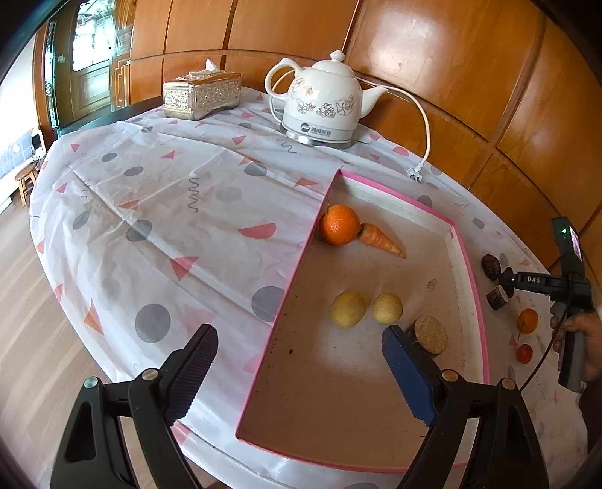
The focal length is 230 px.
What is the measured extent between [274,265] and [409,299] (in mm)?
133

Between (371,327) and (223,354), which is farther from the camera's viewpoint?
(371,327)

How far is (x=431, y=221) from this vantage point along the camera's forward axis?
0.937 ft

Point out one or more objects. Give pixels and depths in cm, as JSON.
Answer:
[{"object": "tissue box", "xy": [201, 93], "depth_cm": 36.4}, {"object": "white kettle", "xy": [319, 101], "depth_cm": 32.9}, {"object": "pink-rimmed box", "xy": [301, 256], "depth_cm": 17.3}, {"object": "carrot", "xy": [379, 239], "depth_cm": 22.9}]

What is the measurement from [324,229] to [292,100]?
30.3cm

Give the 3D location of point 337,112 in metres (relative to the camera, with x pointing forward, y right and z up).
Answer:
(0.340, 0.068, 0.262)

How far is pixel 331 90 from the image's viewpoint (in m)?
0.316

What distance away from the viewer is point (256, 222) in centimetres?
23.1

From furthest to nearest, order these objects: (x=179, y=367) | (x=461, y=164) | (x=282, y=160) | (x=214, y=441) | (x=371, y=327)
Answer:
(x=461, y=164), (x=282, y=160), (x=371, y=327), (x=214, y=441), (x=179, y=367)

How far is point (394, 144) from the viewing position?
1.432 feet

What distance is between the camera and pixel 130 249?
17.4cm

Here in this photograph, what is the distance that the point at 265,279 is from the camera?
0.619 feet

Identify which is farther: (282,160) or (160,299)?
(282,160)

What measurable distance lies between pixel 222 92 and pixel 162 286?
486mm

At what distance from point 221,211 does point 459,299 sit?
284 millimetres

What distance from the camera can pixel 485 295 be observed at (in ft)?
0.827

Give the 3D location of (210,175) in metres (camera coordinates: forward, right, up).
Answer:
(0.269, -0.115, 0.112)

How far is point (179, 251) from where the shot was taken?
187mm
